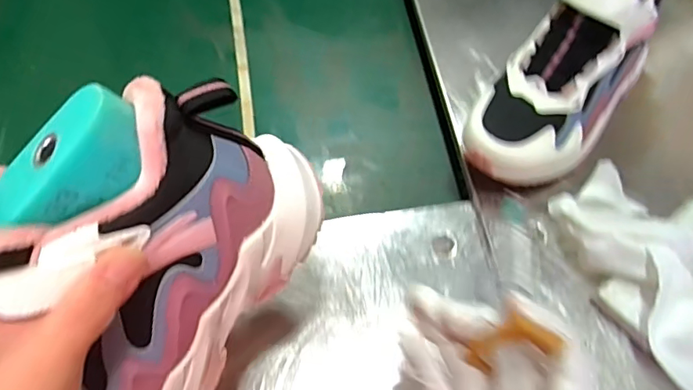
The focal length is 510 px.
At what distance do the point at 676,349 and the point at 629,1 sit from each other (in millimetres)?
236

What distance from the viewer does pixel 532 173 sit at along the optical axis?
39.7 centimetres

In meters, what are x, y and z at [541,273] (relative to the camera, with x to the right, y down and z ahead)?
(0.151, 0.060, 0.391)

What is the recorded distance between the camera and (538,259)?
0.397 m

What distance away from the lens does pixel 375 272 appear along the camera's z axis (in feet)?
1.287

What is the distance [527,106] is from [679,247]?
0.475 feet

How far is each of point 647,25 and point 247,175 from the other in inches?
13.22

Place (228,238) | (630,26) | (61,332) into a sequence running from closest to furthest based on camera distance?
(61,332) → (228,238) → (630,26)

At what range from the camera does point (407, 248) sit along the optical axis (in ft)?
1.315

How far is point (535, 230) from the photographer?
0.402m

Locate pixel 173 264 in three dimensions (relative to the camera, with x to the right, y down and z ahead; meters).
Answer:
(-0.081, 0.032, 0.247)

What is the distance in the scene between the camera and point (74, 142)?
0.206 meters

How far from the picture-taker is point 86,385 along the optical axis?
0.265 meters

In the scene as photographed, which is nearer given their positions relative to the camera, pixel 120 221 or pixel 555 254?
pixel 120 221

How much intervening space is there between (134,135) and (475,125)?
26.0 cm

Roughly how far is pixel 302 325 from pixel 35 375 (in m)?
0.190

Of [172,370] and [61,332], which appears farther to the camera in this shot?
[172,370]

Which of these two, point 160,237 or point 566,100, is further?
point 566,100

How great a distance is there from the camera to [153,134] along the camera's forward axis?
217mm

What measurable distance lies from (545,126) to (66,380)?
0.343 meters

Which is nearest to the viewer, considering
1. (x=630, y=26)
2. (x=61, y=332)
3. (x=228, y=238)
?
(x=61, y=332)

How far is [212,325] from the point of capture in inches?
10.89

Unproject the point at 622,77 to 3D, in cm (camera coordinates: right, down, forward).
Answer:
(23.3, -10.0, 41.5)
